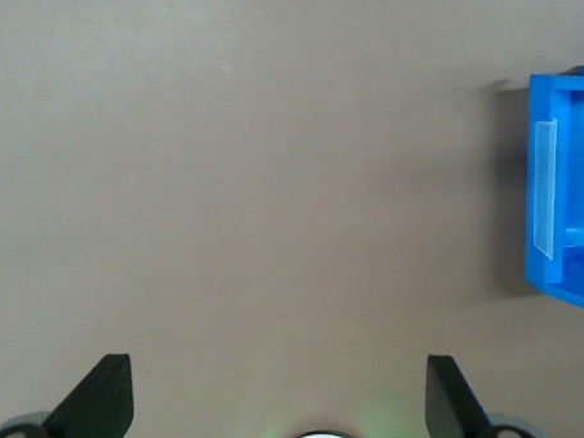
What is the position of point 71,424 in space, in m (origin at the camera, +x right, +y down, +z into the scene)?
(-0.051, 0.048, 0.120)

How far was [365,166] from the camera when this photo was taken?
1.919 ft

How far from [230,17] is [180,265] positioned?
306mm

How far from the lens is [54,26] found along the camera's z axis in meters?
0.560

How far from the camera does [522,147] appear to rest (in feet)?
1.845

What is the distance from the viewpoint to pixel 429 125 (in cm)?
56.4

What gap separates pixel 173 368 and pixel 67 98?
1.226 ft

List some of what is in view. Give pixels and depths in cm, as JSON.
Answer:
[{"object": "bin", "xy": [547, 207], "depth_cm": 52.8}]

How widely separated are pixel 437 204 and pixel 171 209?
12.72 inches

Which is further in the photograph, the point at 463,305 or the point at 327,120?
the point at 463,305

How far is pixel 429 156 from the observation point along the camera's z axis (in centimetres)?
57.5

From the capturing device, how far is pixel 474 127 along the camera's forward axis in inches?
22.04

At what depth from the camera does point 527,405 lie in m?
0.675

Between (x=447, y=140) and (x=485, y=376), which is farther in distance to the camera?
(x=485, y=376)

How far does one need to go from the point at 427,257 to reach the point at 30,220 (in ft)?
1.631

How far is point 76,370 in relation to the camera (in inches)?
27.79

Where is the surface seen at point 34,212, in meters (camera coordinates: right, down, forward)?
(-0.320, -0.009, 0.633)

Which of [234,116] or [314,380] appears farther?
[314,380]
